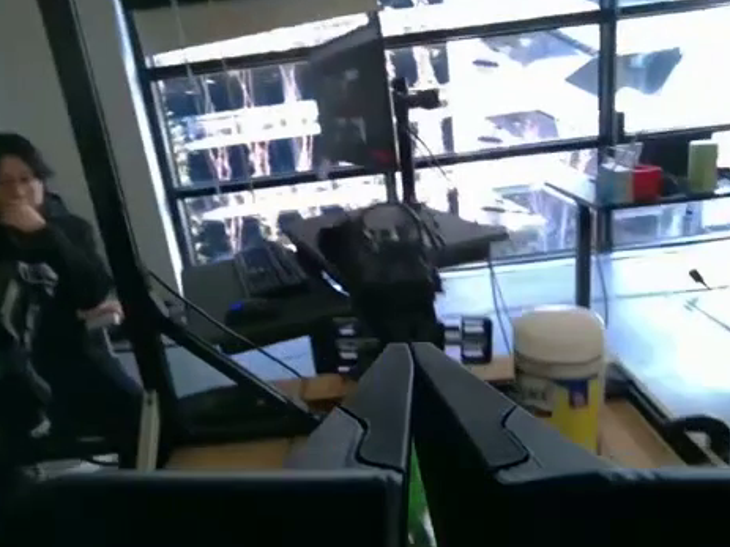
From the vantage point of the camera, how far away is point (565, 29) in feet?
10.861

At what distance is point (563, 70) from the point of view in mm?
3385

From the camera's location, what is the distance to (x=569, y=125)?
347.5 cm

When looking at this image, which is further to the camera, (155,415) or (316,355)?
(316,355)

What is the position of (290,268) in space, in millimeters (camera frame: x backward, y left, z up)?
(-1303, 189, 12)

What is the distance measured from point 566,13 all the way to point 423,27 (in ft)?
3.071

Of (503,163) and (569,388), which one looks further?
(503,163)

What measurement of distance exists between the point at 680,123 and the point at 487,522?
163.76 inches

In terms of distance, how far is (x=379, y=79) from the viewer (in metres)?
1.151

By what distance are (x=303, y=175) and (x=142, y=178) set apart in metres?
1.048

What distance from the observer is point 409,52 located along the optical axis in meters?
3.360

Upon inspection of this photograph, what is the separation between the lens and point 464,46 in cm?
334.9

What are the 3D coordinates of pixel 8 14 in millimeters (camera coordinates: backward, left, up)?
(-2838, 2003, 1451)

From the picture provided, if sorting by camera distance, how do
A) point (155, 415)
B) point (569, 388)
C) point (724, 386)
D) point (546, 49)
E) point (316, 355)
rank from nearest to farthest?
point (569, 388) < point (155, 415) < point (316, 355) < point (724, 386) < point (546, 49)

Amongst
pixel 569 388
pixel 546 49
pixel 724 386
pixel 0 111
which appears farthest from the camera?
pixel 546 49

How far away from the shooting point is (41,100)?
2.963 m

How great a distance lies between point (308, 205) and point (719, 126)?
9.494 feet

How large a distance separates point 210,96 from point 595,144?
103.78 inches

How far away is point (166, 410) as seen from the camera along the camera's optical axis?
0.787 metres

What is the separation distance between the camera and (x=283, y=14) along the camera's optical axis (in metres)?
3.234

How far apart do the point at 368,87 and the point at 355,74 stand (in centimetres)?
6.8

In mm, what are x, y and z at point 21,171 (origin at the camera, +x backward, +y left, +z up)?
(-1507, 1023, 305)

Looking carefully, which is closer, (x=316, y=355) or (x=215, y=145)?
(x=316, y=355)
